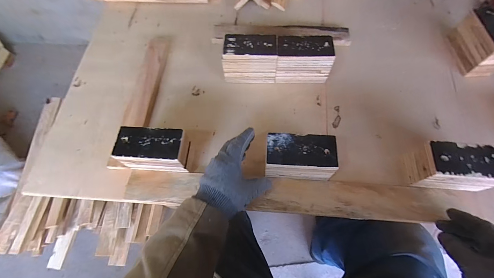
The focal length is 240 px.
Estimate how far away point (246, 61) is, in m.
0.50
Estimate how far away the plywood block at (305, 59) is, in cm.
52.5
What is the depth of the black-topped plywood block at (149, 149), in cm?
44.1
